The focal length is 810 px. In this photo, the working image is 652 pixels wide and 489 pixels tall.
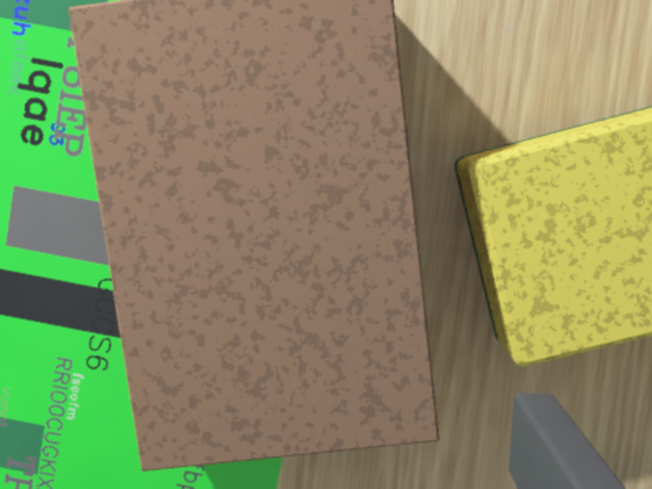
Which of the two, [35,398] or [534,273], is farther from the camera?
[35,398]

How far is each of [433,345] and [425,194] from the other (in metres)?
0.06

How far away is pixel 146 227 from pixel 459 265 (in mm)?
116

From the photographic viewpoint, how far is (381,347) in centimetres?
24.3

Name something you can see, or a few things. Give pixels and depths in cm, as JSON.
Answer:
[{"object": "sponge", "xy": [602, 228], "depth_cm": 25.8}, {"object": "box", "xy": [258, 226], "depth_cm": 23.7}]

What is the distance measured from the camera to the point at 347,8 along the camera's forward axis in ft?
0.75

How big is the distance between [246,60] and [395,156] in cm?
5.1

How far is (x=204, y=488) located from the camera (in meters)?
0.30

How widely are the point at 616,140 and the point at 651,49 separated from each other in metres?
0.05

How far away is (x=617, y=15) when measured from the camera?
0.28 m

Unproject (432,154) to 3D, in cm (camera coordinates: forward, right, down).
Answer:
(28.7, 3.7, -3.2)

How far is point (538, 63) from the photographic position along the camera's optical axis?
28.3cm

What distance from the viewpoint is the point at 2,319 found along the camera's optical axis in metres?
0.29

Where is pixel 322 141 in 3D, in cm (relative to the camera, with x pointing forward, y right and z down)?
(23.4, -0.1, -3.0)

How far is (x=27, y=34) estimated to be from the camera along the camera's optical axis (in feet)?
0.92

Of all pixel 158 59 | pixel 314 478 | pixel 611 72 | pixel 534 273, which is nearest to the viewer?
pixel 158 59

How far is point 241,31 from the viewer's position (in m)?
0.23
